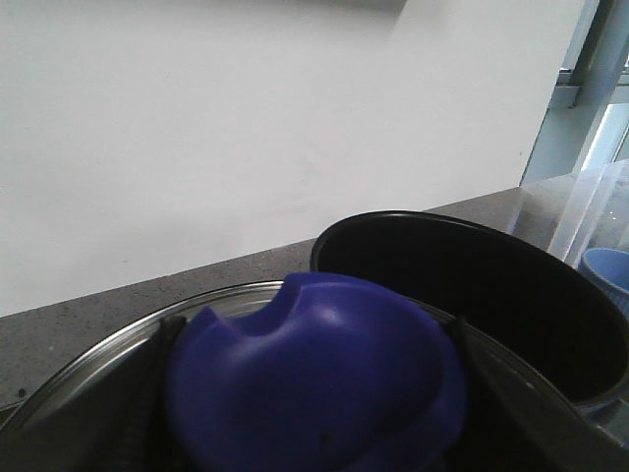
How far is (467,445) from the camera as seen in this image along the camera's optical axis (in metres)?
0.080

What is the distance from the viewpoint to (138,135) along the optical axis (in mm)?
381

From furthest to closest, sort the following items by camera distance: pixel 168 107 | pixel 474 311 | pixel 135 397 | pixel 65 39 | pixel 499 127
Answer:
1. pixel 499 127
2. pixel 168 107
3. pixel 474 311
4. pixel 65 39
5. pixel 135 397

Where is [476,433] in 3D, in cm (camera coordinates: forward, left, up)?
(7.7, -2.5, -3.4)

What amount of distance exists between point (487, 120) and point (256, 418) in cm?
67.4

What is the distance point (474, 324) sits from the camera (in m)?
0.361

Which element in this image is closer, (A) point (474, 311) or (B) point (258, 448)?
(B) point (258, 448)

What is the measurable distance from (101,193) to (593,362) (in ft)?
1.164

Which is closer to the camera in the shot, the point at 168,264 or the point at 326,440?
the point at 326,440

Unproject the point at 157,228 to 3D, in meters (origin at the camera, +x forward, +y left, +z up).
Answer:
(0.434, 0.141, -0.011)

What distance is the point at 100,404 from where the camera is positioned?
6.6cm

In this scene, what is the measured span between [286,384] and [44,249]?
0.363 meters

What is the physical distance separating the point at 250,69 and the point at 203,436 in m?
0.377

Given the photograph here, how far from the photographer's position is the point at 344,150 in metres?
0.533

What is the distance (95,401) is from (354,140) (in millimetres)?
486

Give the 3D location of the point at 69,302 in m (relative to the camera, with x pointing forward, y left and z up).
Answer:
(0.413, 0.208, -0.073)

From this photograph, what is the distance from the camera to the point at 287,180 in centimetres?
50.1

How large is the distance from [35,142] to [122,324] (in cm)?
15.5

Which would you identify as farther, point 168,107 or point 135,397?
point 168,107

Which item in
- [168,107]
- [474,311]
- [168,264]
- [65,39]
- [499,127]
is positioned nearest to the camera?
[65,39]

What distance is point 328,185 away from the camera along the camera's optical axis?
1.785 ft

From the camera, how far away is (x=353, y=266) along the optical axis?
34.5cm

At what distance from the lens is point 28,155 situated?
0.341 m
